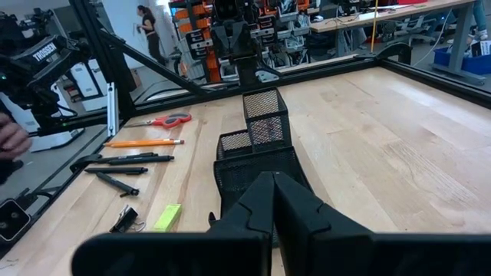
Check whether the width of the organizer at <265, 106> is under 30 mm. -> No.
